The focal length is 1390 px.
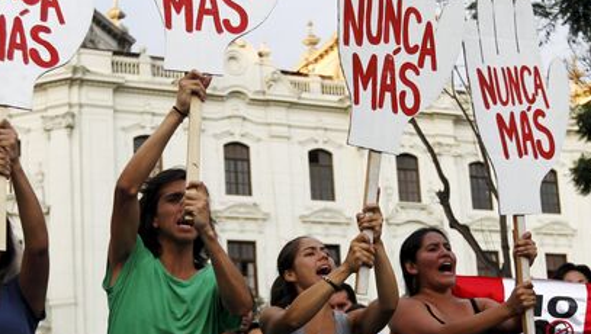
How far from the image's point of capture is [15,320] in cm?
467

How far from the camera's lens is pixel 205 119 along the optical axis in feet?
114

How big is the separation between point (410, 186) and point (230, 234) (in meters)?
5.42

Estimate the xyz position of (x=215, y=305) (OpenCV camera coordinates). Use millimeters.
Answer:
(-287, 498, 4981)

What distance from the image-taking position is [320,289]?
518 cm

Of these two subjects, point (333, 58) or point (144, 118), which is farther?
point (333, 58)

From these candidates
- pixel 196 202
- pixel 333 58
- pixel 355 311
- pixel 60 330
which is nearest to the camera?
pixel 196 202

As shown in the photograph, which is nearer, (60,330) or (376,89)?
(376,89)

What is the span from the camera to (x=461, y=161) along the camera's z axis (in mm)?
37278

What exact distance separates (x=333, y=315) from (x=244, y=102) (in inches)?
1157

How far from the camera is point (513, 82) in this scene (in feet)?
22.8

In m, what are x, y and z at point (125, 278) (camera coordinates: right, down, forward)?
(-0.61, 0.40, 5.00)

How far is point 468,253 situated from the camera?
120 feet

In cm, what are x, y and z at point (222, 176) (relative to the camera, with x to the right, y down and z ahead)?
(-181, 24, 3450)

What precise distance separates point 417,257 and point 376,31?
40.2 inches

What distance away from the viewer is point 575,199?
3873cm

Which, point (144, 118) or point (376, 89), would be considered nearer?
point (376, 89)

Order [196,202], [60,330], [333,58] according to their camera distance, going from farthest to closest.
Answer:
1. [333,58]
2. [60,330]
3. [196,202]

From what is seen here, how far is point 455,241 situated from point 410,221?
1.40 meters

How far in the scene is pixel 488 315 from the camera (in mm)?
5808

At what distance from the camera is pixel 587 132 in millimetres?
15289

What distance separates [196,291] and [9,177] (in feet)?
2.56

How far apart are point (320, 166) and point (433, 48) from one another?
2960 centimetres
